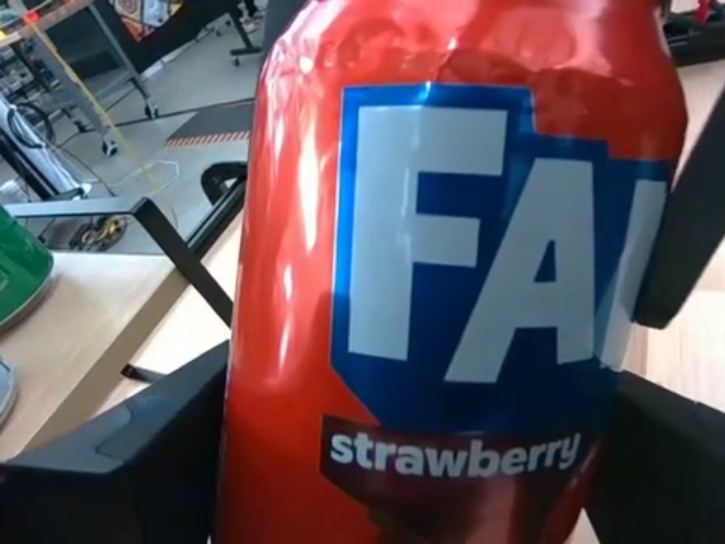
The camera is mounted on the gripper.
In camera coordinates, pixel (680, 513) has a depth of 7 cm.
The straight-line distance between pixel (209, 429) and pixel (526, 283) is 6 cm.
The z-distance from the camera to pixel (527, 482) is 7 cm.
From the viewpoint of this photo, pixel (88, 58) is 392 cm away.
Along the camera's viewing axis, pixel (526, 283) is 6 cm out.
The image puts pixel (236, 142) at a depth of 296 cm.
